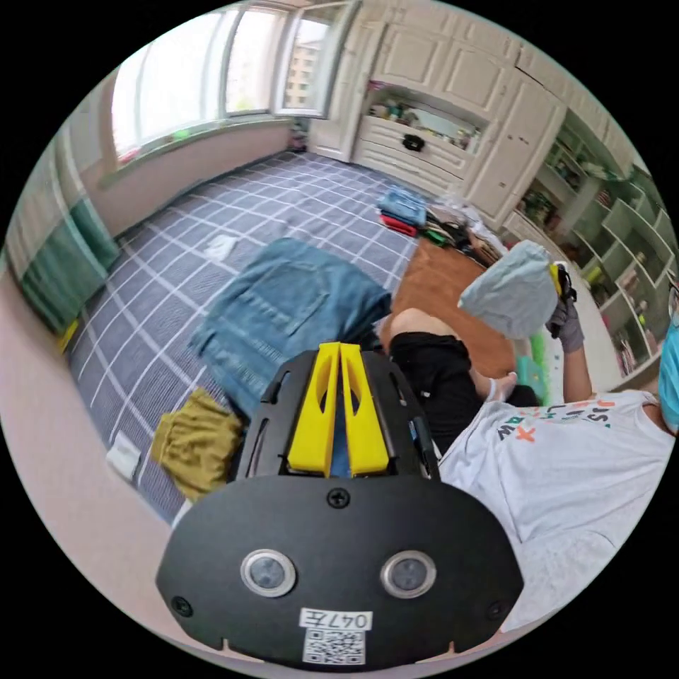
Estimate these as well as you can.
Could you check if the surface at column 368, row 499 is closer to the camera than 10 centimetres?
yes
